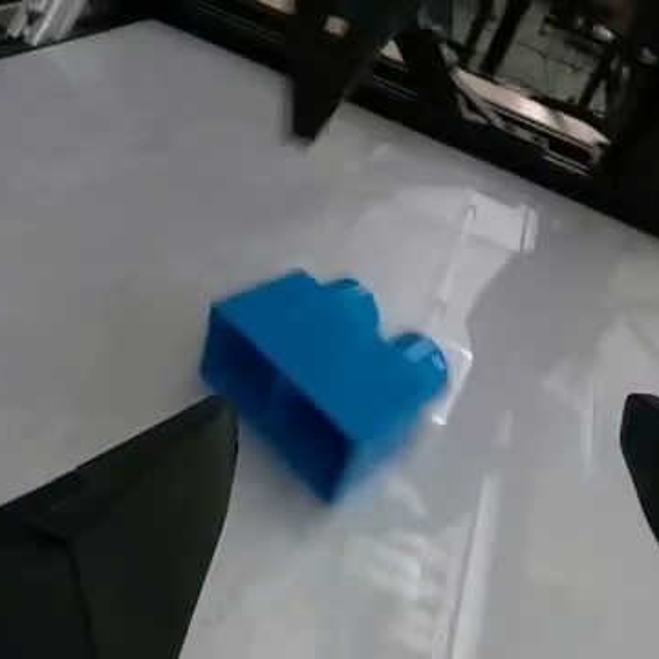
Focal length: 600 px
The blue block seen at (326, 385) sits 6.8cm from the gripper's fingertips.
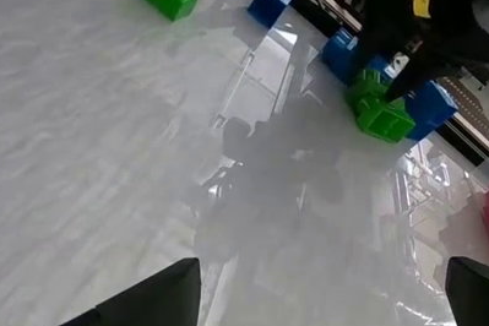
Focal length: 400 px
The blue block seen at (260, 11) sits 40.0cm from the gripper's fingertips.
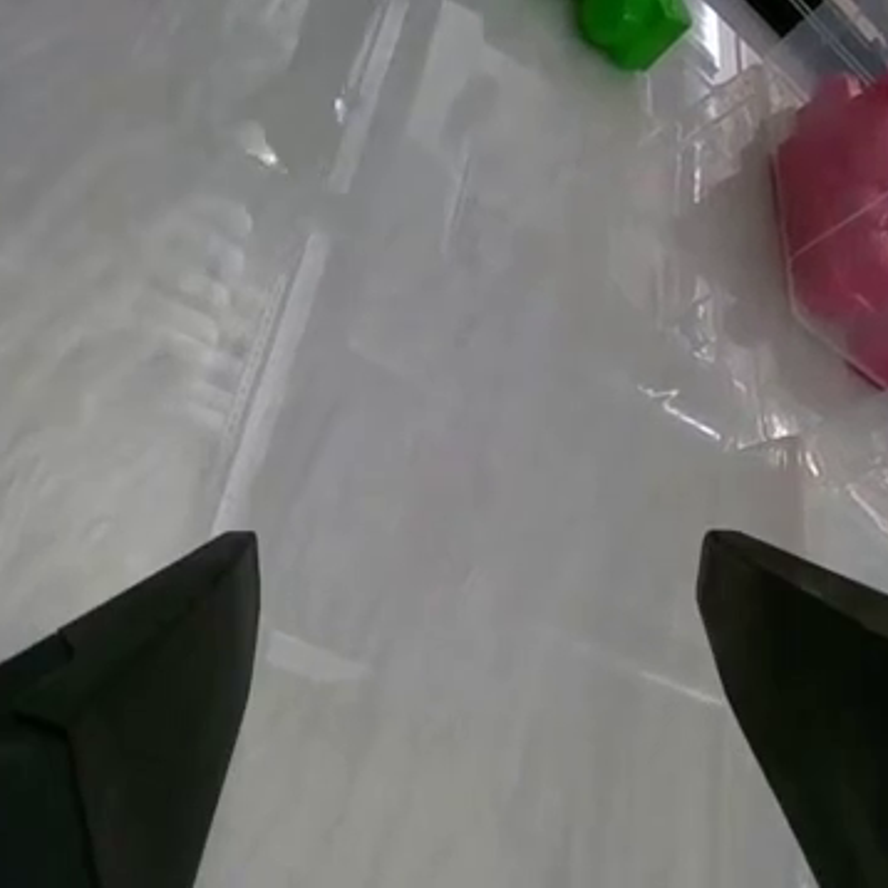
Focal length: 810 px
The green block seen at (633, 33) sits 33.3cm from the gripper's fingertips.
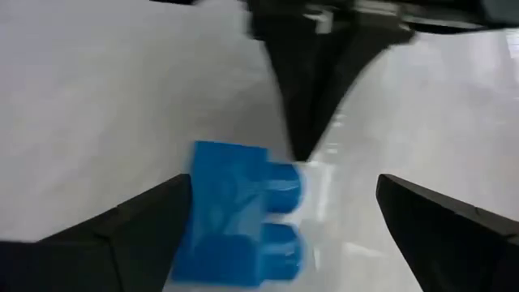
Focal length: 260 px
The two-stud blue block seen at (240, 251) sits 3.0cm from the gripper's fingertips.
